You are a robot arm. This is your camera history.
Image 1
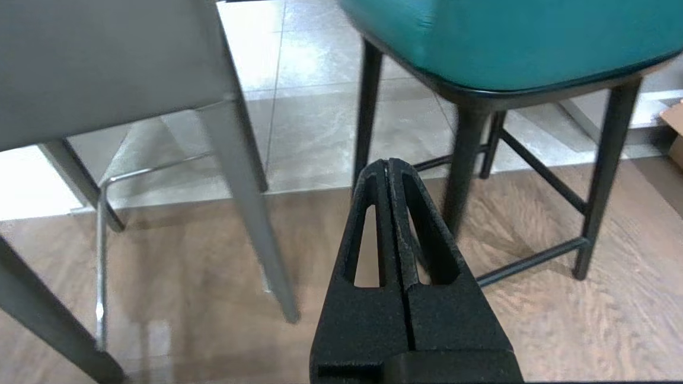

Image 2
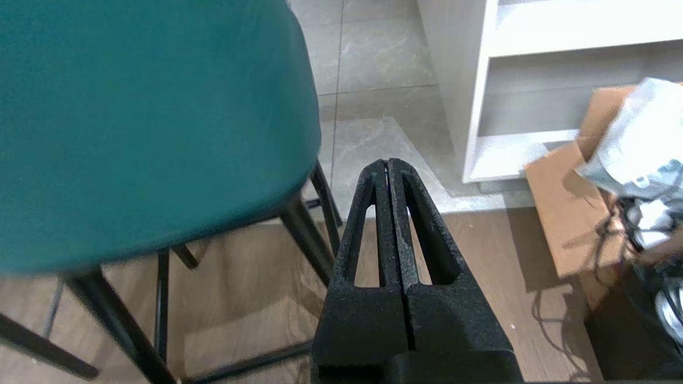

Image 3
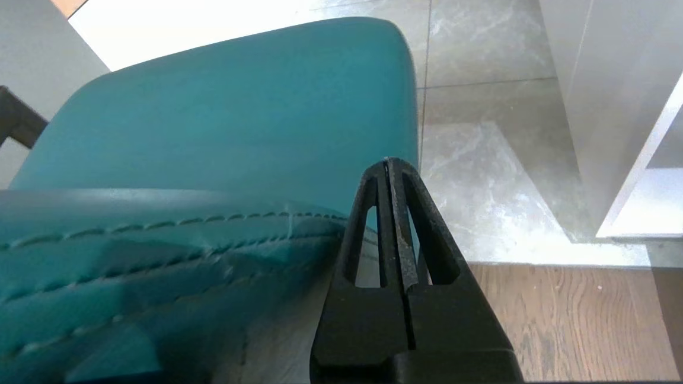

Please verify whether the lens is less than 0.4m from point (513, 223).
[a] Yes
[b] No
b
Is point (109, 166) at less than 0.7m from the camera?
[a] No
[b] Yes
b
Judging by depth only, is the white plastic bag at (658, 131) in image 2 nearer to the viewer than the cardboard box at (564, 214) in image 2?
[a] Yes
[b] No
a
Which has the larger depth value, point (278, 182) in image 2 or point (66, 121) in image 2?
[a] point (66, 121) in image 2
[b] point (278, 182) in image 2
b
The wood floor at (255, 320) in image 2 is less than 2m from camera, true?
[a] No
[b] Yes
b
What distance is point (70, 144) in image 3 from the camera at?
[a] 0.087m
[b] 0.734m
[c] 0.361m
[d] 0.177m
c
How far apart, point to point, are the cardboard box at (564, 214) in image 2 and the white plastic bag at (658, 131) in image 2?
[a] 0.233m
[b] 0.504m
a
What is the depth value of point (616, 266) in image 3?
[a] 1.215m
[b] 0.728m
b
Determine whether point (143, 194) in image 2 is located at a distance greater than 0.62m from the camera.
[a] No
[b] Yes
a
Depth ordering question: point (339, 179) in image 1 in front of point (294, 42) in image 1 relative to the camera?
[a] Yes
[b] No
a
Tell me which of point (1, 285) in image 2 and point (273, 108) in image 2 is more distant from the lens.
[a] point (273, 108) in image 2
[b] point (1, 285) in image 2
b
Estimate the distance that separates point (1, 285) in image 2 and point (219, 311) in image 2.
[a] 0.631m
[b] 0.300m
a
